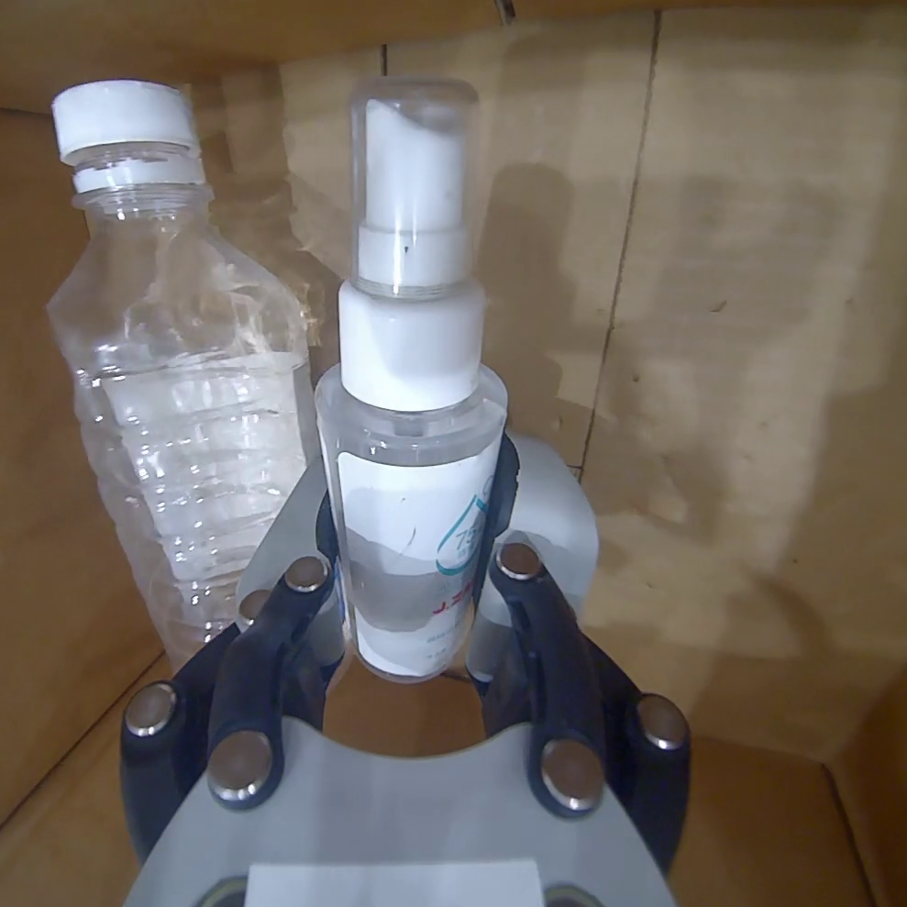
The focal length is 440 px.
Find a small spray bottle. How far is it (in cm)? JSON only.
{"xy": [410, 404], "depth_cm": 8.1}
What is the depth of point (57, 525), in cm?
14.8
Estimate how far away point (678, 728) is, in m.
0.063
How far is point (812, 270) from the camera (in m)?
0.092
